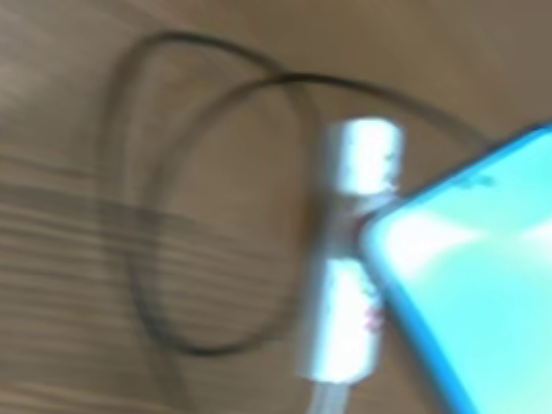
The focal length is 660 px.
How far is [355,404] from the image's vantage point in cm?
62.0

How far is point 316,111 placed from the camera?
0.514m

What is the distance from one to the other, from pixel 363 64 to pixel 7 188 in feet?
1.084

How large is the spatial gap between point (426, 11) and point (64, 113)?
1.291 ft

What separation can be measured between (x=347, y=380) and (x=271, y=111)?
263 millimetres

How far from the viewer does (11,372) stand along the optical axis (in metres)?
0.325

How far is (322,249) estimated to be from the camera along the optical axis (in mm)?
528

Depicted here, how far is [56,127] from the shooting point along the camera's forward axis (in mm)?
333

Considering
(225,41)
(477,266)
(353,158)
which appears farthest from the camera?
(353,158)

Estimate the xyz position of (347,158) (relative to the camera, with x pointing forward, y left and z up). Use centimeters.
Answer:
(52.0, -5.0, 3.6)

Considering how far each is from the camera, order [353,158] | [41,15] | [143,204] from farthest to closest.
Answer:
[353,158]
[143,204]
[41,15]

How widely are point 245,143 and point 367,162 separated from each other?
0.371 feet

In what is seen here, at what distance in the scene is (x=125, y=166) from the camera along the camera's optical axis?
373 millimetres

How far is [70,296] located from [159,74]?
0.139 meters

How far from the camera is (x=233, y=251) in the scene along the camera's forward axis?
0.458 m

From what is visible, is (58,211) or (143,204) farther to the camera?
(143,204)

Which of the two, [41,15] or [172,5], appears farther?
[172,5]

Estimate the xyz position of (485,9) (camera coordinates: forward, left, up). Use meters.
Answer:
(0.621, -0.171, 0.166)

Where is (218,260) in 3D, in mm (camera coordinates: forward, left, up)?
(447, 39, -36)

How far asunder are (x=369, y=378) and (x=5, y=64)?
0.453m

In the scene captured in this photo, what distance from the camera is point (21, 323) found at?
1.073 feet

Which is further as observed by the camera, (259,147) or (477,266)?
(259,147)

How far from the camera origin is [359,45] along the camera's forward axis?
55.1cm
